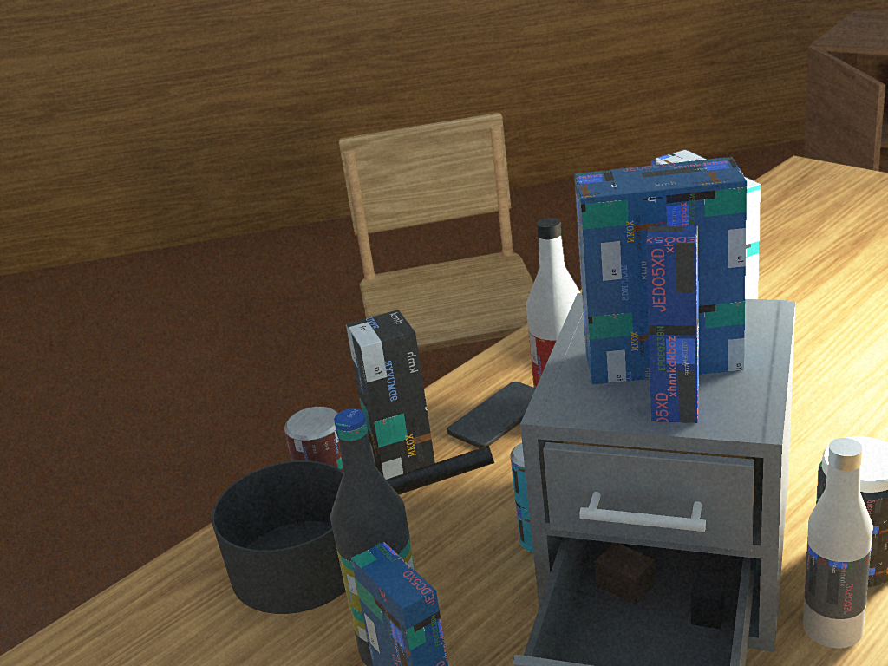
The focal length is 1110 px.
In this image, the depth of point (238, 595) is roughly one hundred thirty centimetres.
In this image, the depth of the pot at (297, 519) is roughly one hundred forty-two centimetres.
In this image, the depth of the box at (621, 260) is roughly one hundred seven centimetres.
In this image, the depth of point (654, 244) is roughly ninety-eight centimetres.
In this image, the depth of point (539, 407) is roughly one hundred twelve centimetres.
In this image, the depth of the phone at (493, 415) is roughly one hundred fifty-seven centimetres.
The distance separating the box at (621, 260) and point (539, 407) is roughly seventeen centimetres.
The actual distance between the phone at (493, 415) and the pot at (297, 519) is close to thirty-two centimetres.
